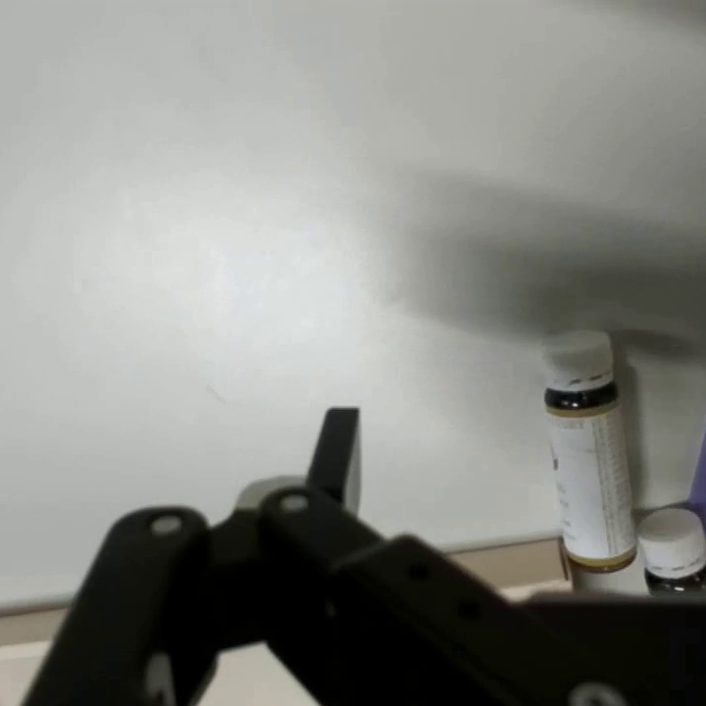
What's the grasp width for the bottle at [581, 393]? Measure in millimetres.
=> 24 millimetres.
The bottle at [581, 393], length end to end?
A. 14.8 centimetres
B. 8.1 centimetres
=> B. 8.1 centimetres
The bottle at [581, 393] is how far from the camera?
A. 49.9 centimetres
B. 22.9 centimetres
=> B. 22.9 centimetres
